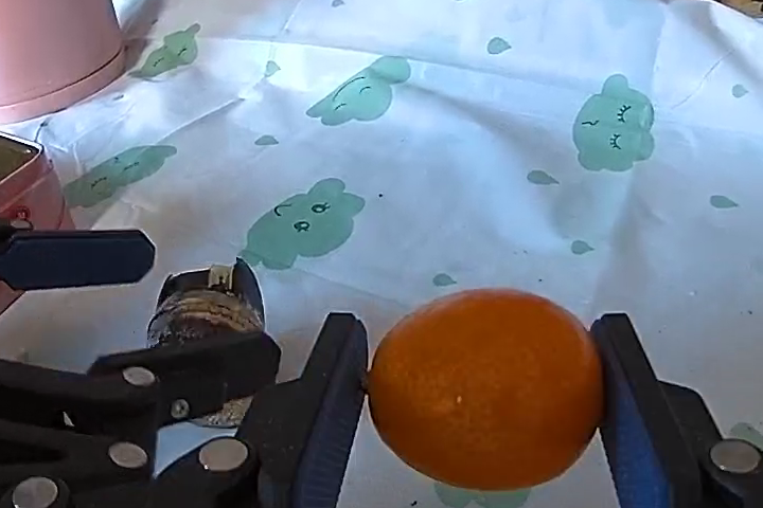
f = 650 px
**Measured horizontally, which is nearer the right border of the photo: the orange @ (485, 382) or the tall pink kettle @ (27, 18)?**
the orange

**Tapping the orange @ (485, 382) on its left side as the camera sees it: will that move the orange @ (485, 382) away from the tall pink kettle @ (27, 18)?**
yes

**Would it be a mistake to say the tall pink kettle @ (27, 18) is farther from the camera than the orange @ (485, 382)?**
no

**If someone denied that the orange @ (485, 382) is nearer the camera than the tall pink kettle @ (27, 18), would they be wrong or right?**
wrong

